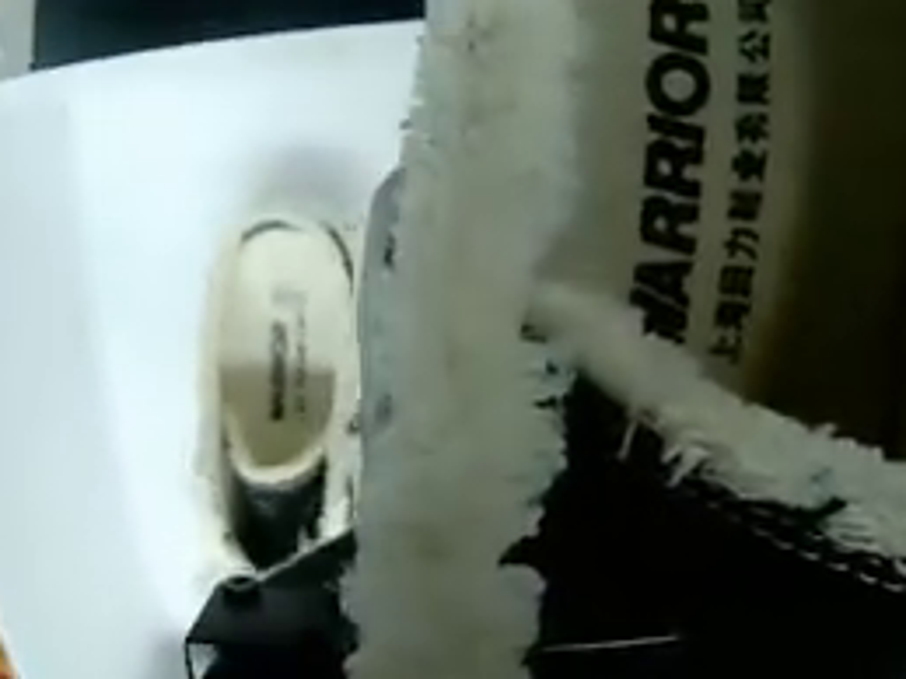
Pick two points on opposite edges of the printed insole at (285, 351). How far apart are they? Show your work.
Physical size ~ 11.3 cm
Edge pixels: (285, 222), (285, 477)
Size in pixels = 477 - 222 = 255 px
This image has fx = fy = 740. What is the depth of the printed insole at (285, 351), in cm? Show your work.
Depth = focal length * physical size / size in pixels = 740 * 11.3 / 255 = 32.8 cm
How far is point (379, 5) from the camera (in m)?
0.34
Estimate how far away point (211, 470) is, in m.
0.31
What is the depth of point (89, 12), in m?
0.35
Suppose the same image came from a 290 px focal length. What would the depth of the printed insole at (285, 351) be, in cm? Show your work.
Depth = focal length * physical size / size in pixels = 290 * 11.3 / 255 = 12.9 cm
